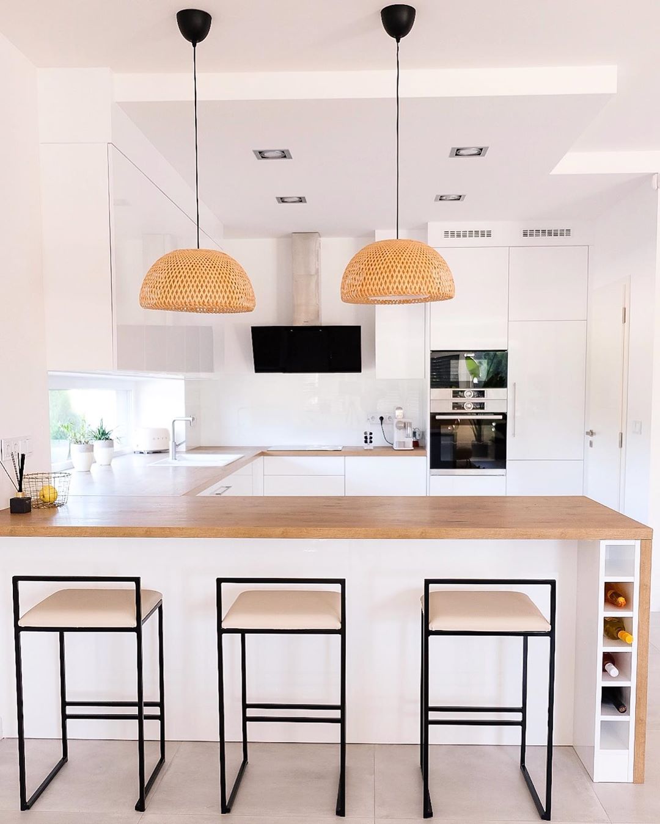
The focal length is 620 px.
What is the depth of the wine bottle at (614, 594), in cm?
221.9
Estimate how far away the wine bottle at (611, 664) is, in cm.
220.7
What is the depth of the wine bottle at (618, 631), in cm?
224.6
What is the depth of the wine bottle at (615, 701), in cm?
226.6
